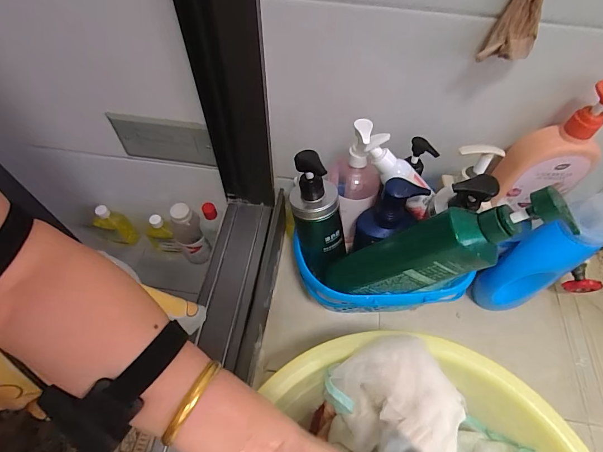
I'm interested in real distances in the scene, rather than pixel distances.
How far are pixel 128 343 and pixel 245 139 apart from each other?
0.394 m

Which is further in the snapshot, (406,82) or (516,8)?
(406,82)

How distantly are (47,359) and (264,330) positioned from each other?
13.52 inches

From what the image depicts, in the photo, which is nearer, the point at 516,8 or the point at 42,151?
the point at 516,8

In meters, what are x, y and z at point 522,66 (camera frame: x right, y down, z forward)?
(0.247, -0.178, 0.400)

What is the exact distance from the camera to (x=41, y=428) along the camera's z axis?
66.5cm

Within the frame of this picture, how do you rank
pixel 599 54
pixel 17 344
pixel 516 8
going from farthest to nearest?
pixel 599 54 → pixel 516 8 → pixel 17 344

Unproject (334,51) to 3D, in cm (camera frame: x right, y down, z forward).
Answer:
(4.1, -22.0, 45.2)

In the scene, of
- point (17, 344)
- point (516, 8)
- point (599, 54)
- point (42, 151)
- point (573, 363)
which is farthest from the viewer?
point (42, 151)

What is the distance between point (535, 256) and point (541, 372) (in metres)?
0.212

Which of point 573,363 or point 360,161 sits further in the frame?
point 573,363

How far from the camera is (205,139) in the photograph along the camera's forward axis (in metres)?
0.571

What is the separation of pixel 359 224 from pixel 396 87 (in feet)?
0.607

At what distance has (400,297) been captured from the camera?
464 mm

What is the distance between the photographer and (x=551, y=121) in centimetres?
45.5

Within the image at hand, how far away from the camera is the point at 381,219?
1.530ft

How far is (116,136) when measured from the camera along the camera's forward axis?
0.597 metres

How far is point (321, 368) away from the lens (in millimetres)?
386

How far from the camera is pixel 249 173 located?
628mm

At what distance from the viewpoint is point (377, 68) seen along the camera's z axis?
0.463 metres

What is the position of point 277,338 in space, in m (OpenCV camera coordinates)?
(-0.037, 0.175, 0.558)

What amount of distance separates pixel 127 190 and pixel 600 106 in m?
0.767

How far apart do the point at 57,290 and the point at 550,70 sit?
20.41 inches
